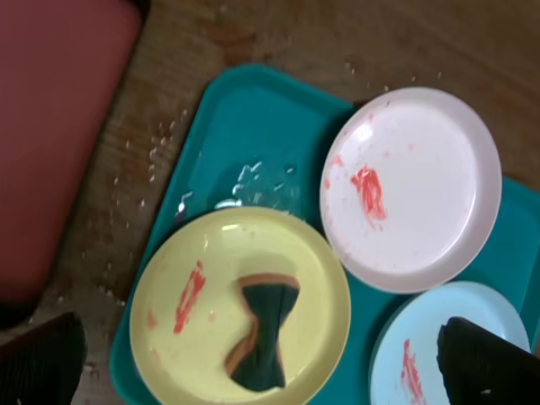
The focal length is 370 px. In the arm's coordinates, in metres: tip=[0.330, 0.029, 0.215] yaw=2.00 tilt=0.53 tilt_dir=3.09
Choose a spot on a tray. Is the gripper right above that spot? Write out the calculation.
Tray: at (268, 123)
Spot straight below the gripper: (192, 245)
Error right in the picture ≈ 0.066 m
Error up in the picture ≈ 0.107 m
Picture right, in the arm's axes = (cos(yaw), sin(yaw)) = (cos(2.00), sin(2.00)) = (-0.416, 0.909)
Picture up, in the arm's axes = (-sin(yaw), cos(yaw)) = (-0.909, -0.416)
Move = error right × picture right + error up × picture up = 0.066 × (-0.416, 0.909) + 0.107 × (-0.909, -0.416) = (-0.125, 0.015) m
Goal = tip + move = (0.330, 0.029) + (-0.125, 0.015) = (0.205, 0.044) m
Distance to move = √((-0.125)² + 0.015²) = 0.126 m
Lined up (within 0.02 m)? 0.126 ≥ 0.02, so no
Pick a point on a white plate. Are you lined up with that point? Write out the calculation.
White plate: at (413, 146)
Spot straight below the gripper: (192, 245)
Error right in the picture ≈ 0.206 m
Error up in the picture ≈ 0.092 m
Picture right, in the arm's axes = (cos(yaw), sin(yaw)) = (cos(2.00), sin(2.00)) = (-0.416, 0.909)
Picture up, in the arm's axes = (-sin(yaw), cos(yaw)) = (-0.909, -0.416)
Move = error right × picture right + error up × picture up = 0.206 × (-0.416, 0.909) + 0.092 × (-0.909, -0.416) = (-0.169, 0.149) m
Goal = tip + move = (0.330, 0.029) + (-0.169, 0.149) = (0.161, 0.178) m
Distance to move = √((-0.169)² + 0.149²) = 0.225 m
Lined up (within 0.02 m)? 0.225 ≥ 0.02, so no
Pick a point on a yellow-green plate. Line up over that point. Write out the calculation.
Yellow-green plate: at (243, 242)
Spot straight below the gripper: (192, 245)
Error right in the picture ≈ 0.045 m
Error up in the picture ≈ 0.002 m
Picture right, in the arm's axes = (cos(yaw), sin(yaw)) = (cos(2.00), sin(2.00)) = (-0.416, 0.909)
Picture up, in the arm's axes = (-sin(yaw), cos(yaw)) = (-0.909, -0.416)
Move = error right × picture right + error up × picture up = 0.045 × (-0.416, 0.909) + 0.002 × (-0.909, -0.416) = (-0.021, 0.040) m
Goal = tip + move = (0.330, 0.029) + (-0.021, 0.040) = (0.309, 0.069) m
Distance to move = √((-0.021)² + 0.040²) = 0.045 m
Lined up already (within 0.02 m)? 0.045 ≥ 0.02, so no
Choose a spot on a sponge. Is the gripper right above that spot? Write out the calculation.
Sponge: at (270, 290)
Spot straight below the gripper: (192, 245)
Error right in the picture ≈ 0.062 m
Error up in the picture ≈ -0.036 m
Picture right, in the arm's axes = (cos(yaw), sin(yaw)) = (cos(2.00), sin(2.00)) = (-0.416, 0.909)
Picture up, in the arm's axes = (-sin(yaw), cos(yaw)) = (-0.909, -0.416)
Move = error right × picture right + error up × picture up = 0.062 × (-0.416, 0.909) + (-0.036) × (-0.909, -0.416) = (0.007, 0.071) m
Goal = tip + move = (0.330, 0.029) + (0.007, 0.071) = (0.337, 0.100) m
Distance to move = √(0.007² + 0.071²) = 0.071 m
Lined up (within 0.02 m)? 0.071 ≥ 0.02, so no
